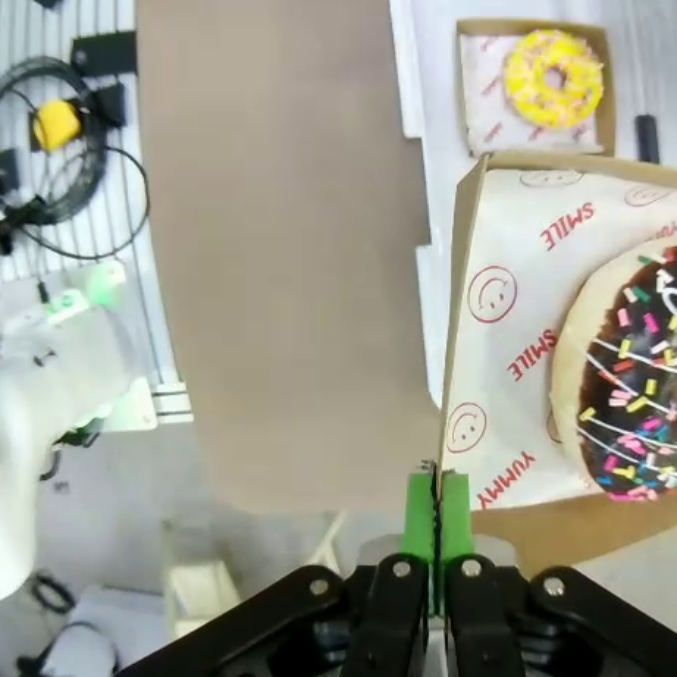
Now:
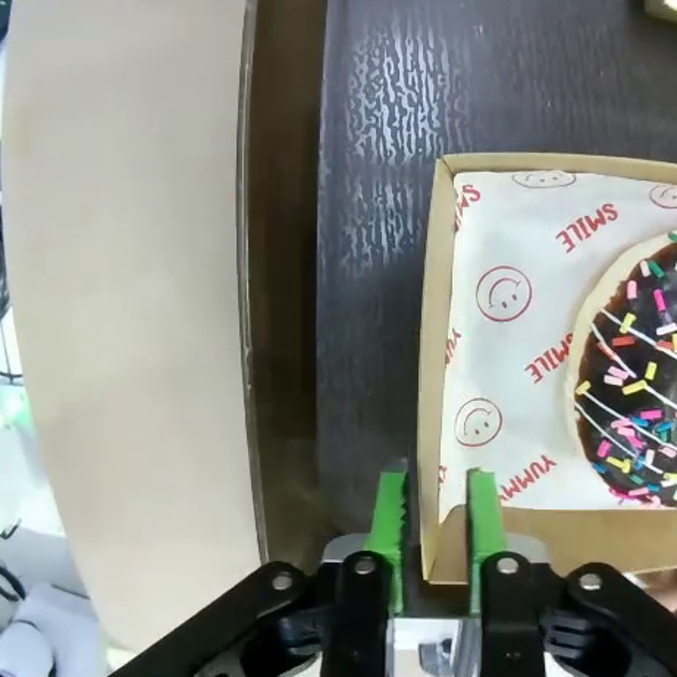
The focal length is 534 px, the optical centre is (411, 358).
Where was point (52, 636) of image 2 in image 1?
[110, 634]
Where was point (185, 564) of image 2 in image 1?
[315, 366]
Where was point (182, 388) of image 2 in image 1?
[321, 164]
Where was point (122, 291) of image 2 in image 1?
[263, 87]
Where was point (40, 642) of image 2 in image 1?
[99, 642]
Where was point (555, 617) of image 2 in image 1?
on the gripper
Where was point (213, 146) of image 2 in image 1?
out of view
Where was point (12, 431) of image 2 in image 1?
[99, 312]
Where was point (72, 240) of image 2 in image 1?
[213, 54]
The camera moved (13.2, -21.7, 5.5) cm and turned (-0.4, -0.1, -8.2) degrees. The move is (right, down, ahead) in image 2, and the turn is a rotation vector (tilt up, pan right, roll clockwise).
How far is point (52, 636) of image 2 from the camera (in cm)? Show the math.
In image 1: (110, 634)
Lens distortion: too large to triangulate
Depth ~ 145.0 cm
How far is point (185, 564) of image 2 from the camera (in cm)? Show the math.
In image 1: (315, 366)
Lens distortion: too large to triangulate
Depth ~ 47.8 cm
